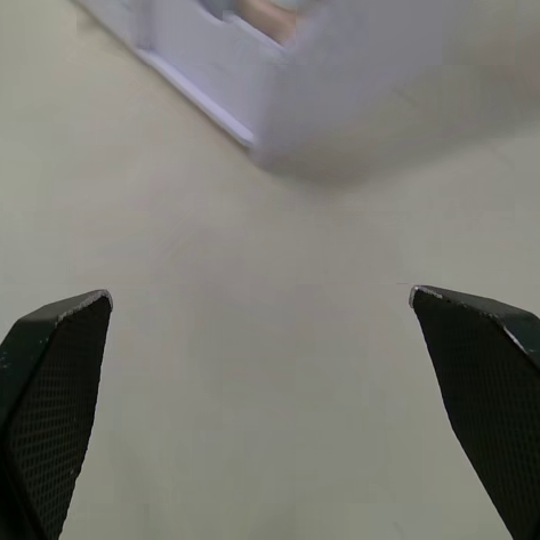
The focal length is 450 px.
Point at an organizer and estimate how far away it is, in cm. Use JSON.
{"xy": [355, 46], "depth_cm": 22.7}
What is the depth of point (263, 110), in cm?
22.2
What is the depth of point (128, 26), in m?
0.274
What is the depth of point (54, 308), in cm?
8.0
